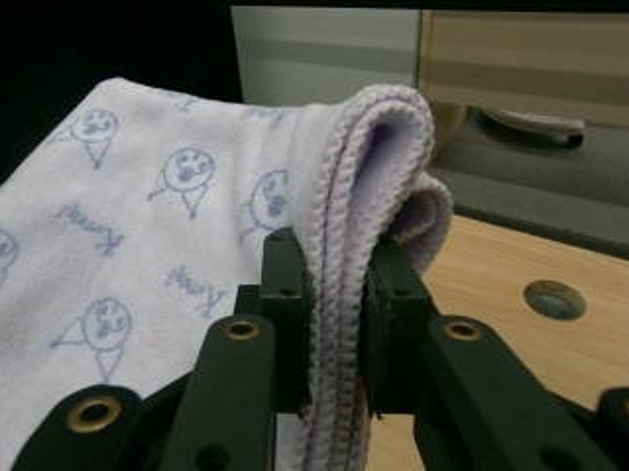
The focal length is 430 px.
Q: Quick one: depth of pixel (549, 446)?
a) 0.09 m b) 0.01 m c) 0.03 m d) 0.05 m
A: d
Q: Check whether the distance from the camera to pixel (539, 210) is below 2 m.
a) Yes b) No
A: a
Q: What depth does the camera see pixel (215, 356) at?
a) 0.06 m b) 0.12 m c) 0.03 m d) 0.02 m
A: a
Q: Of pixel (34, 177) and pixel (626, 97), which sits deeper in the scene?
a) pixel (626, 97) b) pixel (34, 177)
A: a
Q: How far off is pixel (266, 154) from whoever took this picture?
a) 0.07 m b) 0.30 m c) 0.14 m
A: c
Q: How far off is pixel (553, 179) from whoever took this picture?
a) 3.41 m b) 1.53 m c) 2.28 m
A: b
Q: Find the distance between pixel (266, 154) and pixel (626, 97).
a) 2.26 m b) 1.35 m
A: b
